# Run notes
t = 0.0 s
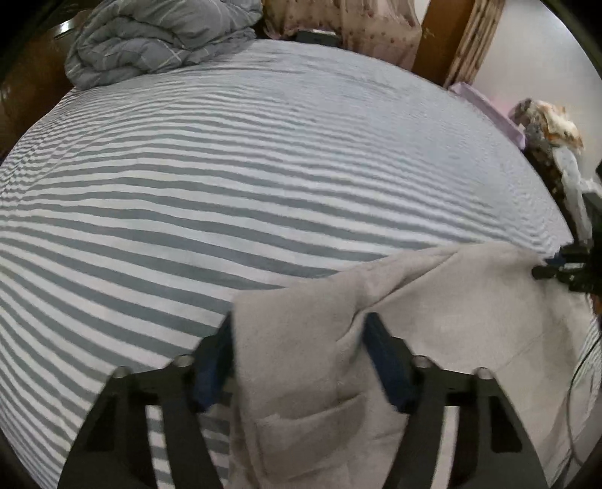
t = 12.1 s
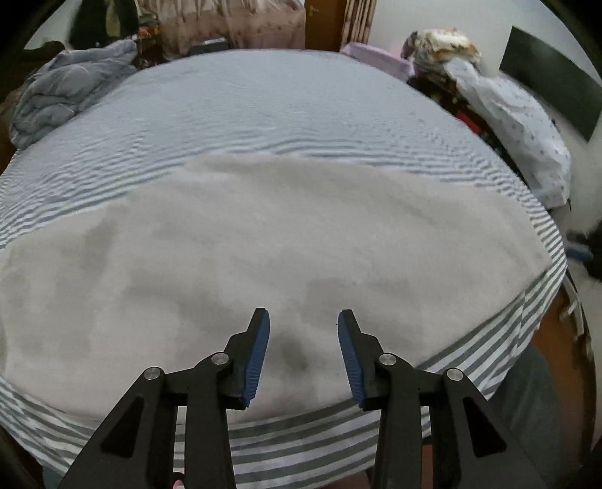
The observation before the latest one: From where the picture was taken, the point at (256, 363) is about 0.096 meters away.
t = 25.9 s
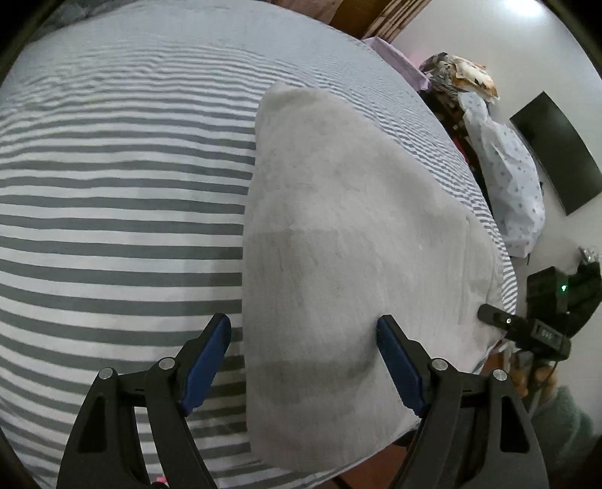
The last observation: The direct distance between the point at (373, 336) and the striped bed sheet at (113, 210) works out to 0.178 meters.
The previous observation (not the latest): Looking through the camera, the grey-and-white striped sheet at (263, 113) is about 0.352 meters away.
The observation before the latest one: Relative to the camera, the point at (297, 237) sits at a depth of 0.207 meters.
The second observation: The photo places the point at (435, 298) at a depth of 0.187 meters.
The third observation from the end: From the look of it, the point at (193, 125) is 0.225 meters from the camera.
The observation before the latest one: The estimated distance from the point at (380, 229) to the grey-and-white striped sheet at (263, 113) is 0.301 meters.
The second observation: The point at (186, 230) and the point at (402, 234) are 0.209 meters apart.
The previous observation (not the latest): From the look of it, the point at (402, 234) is 0.217 meters from the camera.
